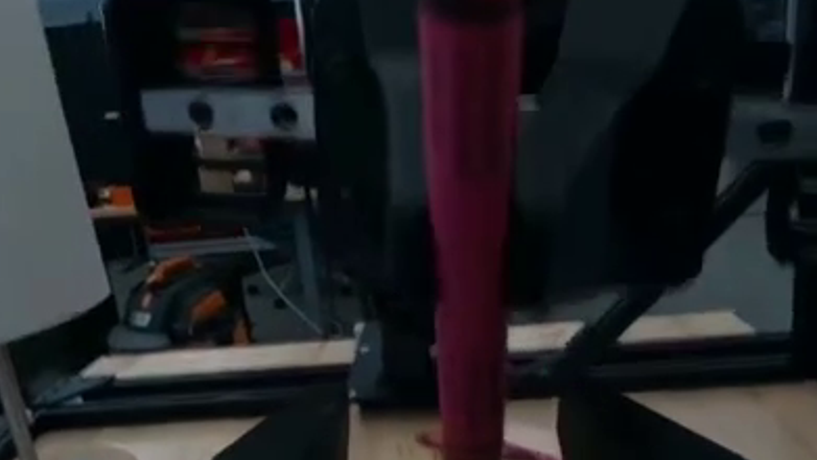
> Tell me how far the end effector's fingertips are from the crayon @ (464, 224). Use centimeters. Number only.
4.7
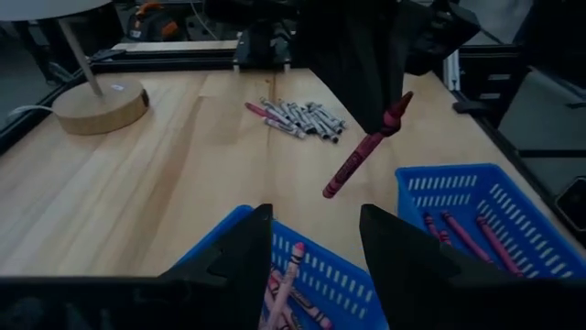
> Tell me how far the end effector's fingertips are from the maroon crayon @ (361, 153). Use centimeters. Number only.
7.3
